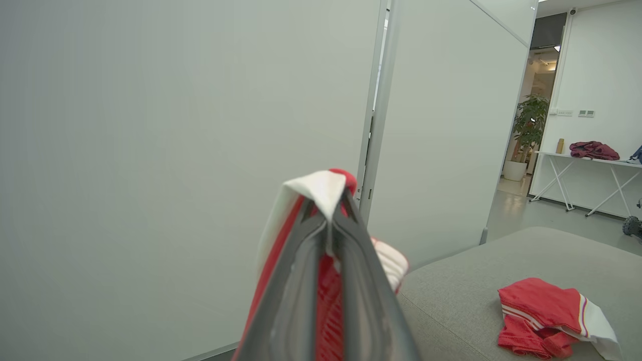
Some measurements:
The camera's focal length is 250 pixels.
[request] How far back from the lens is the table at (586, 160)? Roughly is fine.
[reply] About 306 centimeters.
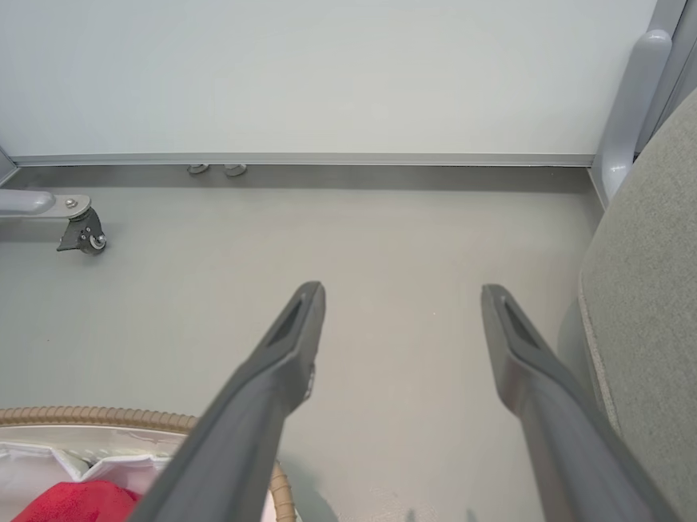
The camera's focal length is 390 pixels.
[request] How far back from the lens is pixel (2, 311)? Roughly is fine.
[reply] About 57 centimeters.
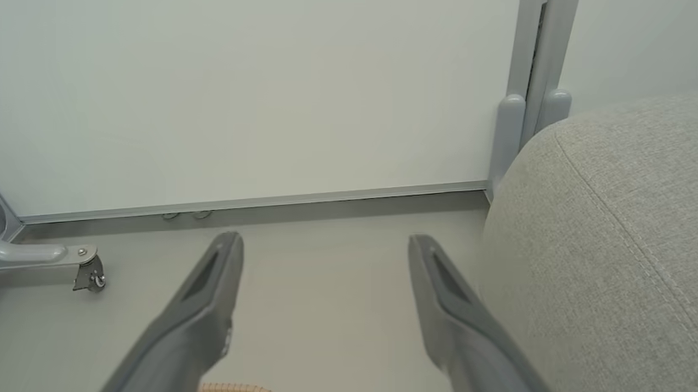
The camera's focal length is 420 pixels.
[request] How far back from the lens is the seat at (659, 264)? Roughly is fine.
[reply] About 26 centimeters.
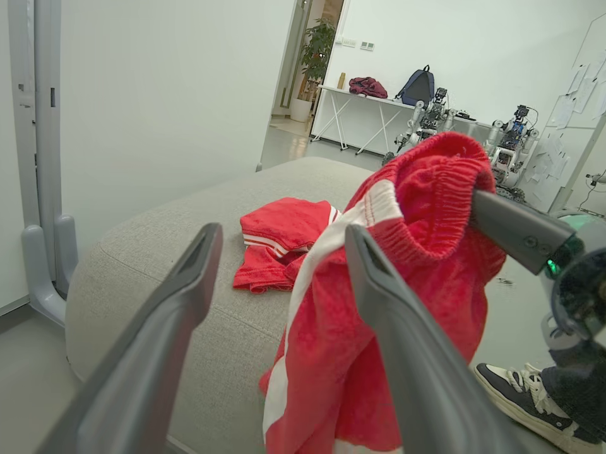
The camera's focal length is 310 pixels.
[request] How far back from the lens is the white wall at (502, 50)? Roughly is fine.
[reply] About 335 centimeters.
